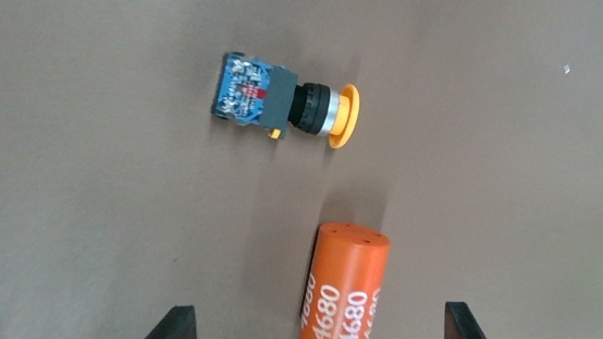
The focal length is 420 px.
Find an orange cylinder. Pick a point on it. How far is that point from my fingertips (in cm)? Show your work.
Where the fingertips would meet: at (323, 313), depth ≈ 16.4 cm
Orange cylinder: at (349, 261), depth ≈ 24.9 cm
Ahead = object depth − fingertip depth = 24.9 − 16.4 = 8.5 cm
Right of the fingertips ≈ 1.0 cm
Down from the fingertips ≈ 0.1 cm
Straight-line distance = √(ahead² + right² + down²) = √(8.5² + 1.0² + 0.1²) = 8.6 cm
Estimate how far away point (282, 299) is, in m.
0.277
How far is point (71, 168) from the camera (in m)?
0.218
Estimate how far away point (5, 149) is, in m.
0.205
